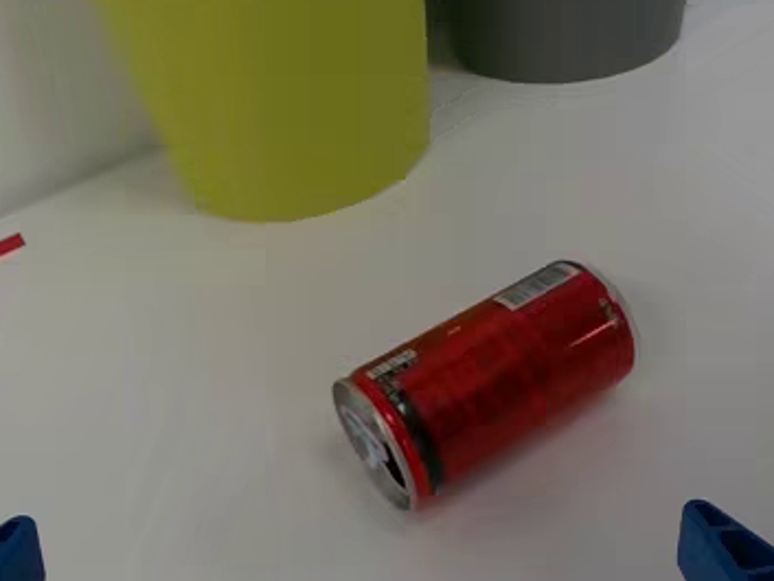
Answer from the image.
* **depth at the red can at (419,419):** 0.282 meters
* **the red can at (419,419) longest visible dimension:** 0.109 meters
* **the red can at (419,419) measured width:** 0.048 meters
